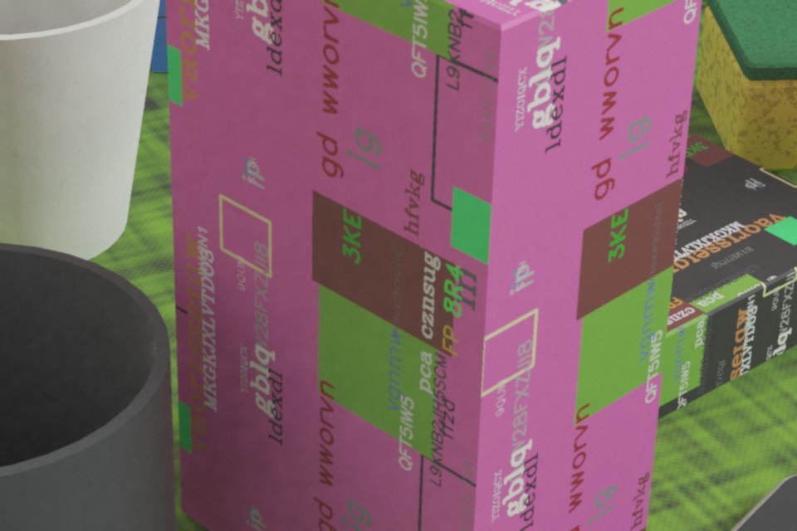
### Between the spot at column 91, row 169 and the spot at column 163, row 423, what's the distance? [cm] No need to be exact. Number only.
19

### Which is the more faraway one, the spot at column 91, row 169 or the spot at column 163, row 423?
spot at column 91, row 169

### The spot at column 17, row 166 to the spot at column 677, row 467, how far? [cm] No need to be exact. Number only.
20

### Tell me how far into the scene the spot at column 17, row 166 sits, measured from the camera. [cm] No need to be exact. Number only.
64

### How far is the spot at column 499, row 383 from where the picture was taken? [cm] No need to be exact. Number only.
47

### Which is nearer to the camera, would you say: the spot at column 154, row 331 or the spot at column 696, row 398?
spot at column 154, row 331

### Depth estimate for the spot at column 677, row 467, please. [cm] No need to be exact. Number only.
59

